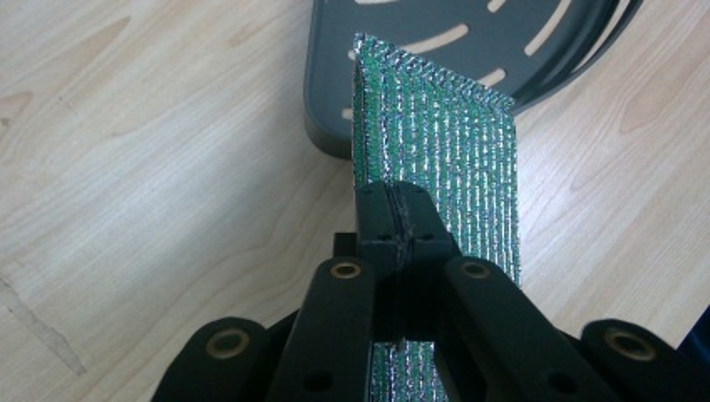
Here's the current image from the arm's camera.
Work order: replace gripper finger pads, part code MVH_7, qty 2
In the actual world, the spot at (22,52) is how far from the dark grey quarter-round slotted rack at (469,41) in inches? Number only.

10.9

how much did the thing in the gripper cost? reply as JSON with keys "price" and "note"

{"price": null, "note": "can't tell the price from the photo"}

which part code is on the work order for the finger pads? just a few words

MVH_7

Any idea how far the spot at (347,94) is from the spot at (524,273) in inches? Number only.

6.5

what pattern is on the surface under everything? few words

light wood grain

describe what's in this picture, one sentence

A black gripper holds a shiny green and silver ribbed item over a light wood-look surface, with a dark grey slotted rack behind it.

